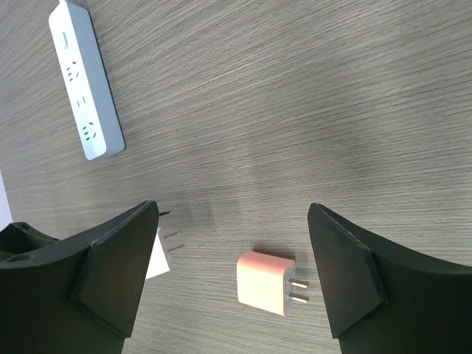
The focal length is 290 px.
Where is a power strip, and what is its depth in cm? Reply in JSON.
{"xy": [85, 91], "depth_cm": 31.4}
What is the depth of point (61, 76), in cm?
38.4
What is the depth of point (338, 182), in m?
0.210
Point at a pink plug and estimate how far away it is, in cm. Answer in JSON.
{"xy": [265, 282], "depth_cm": 22.5}
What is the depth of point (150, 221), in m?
0.138
